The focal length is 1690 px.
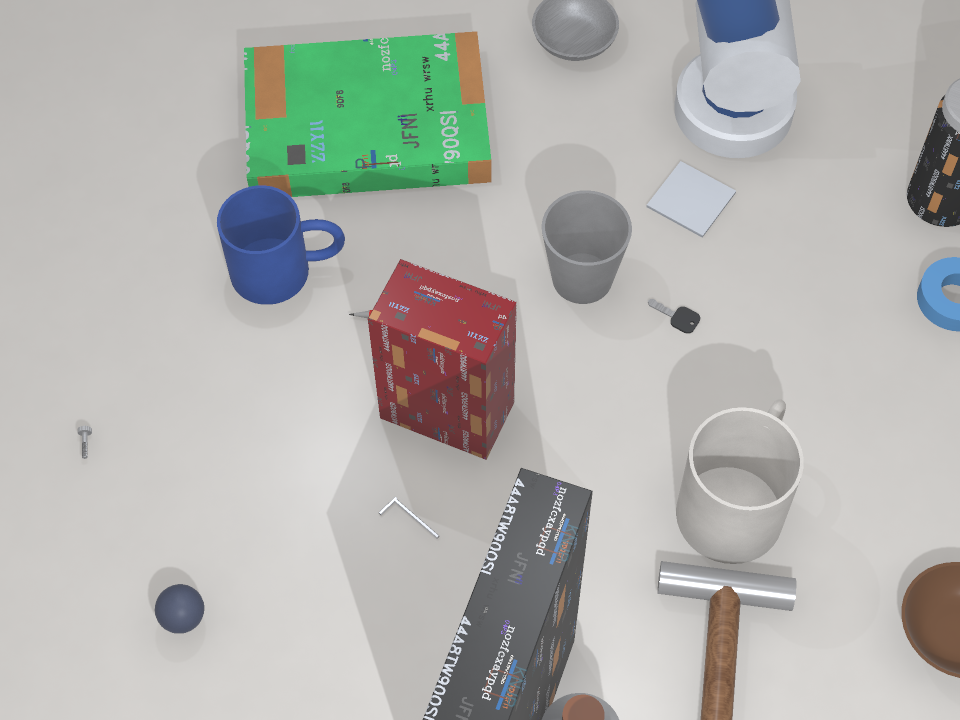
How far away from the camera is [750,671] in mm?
1360

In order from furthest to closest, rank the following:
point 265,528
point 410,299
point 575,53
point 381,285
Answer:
point 575,53, point 381,285, point 265,528, point 410,299

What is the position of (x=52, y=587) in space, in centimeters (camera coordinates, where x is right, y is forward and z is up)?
(-35.5, 139.9, -18.9)

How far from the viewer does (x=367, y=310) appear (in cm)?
152.9

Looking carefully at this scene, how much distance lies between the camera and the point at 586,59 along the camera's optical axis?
1.65m

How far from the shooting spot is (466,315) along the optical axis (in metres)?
1.33

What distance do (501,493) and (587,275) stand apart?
0.673ft

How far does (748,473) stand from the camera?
1.44 metres

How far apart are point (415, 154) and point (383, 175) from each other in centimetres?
3.6

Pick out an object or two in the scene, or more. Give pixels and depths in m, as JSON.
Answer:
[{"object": "hammer", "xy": [724, 619], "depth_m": 1.355}, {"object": "box", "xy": [444, 358], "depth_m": 1.327}]

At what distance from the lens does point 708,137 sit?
62.62 inches

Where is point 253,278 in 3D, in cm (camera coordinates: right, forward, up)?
(-20.1, 149.5, 7.2)

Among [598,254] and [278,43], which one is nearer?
[598,254]

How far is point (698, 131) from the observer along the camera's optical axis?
159.4 centimetres

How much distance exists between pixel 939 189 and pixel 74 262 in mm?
792

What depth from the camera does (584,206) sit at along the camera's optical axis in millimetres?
1503

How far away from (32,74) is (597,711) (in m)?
0.88

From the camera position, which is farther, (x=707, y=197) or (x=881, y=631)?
(x=707, y=197)
